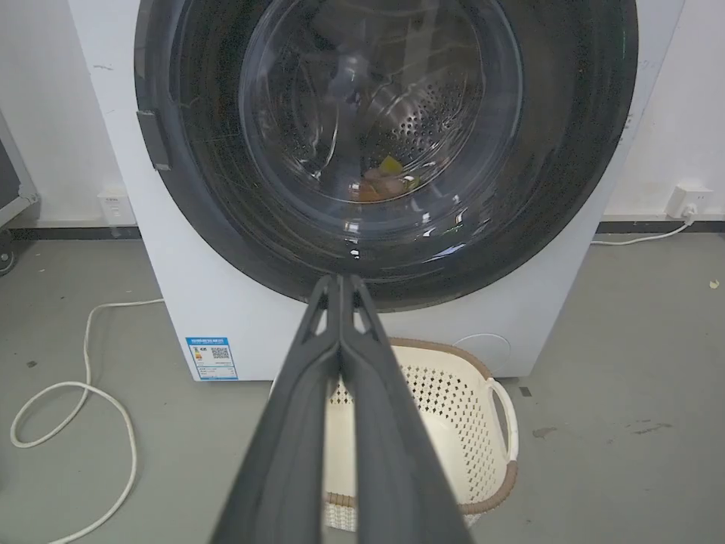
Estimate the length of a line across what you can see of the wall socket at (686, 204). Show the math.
True size ≈ 11.4 cm
Endpoints: (681, 218), (696, 182)
Apparent size = √((696 − 681)² + (218 − 182)²) = 39 px
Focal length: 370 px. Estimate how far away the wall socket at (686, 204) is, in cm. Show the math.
Depth = focal length × true size ÷ apparent size = 370 × 11.4 ÷ 39 = 108.2 cm
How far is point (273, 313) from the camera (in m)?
0.574
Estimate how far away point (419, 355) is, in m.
0.592
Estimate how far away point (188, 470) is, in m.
0.572
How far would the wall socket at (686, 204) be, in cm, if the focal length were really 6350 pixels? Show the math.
Depth = focal length × true size ÷ apparent size = 6350 × 11.4 ÷ 39 = 1856.2 cm
